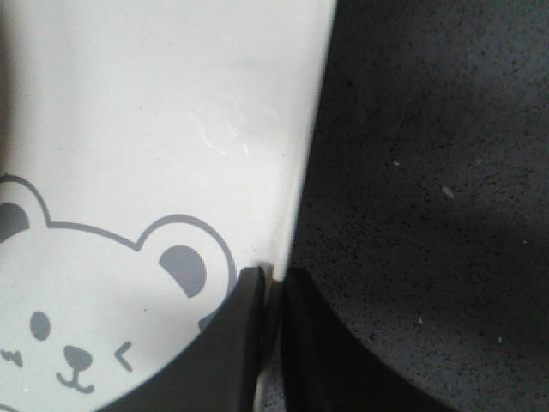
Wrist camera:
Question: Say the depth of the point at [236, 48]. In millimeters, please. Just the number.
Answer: 119

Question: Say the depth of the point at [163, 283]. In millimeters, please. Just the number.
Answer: 130

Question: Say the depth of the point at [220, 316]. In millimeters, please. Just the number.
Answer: 89

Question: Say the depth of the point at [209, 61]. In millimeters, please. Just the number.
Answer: 121

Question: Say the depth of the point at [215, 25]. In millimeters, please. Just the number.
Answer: 120

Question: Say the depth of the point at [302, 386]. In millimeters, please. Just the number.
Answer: 69

